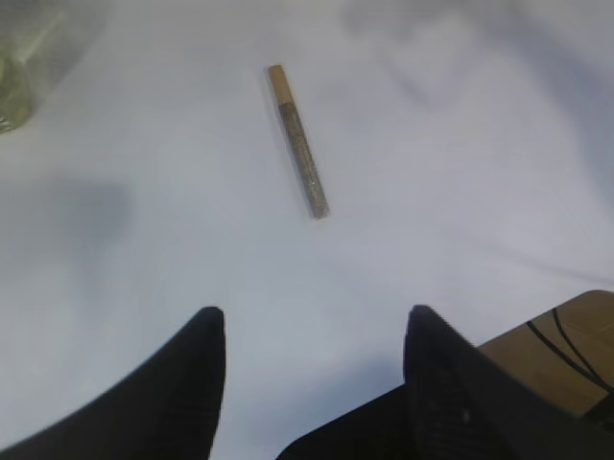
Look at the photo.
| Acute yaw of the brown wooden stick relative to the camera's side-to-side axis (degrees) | 71° |
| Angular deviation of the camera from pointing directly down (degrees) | 15° |
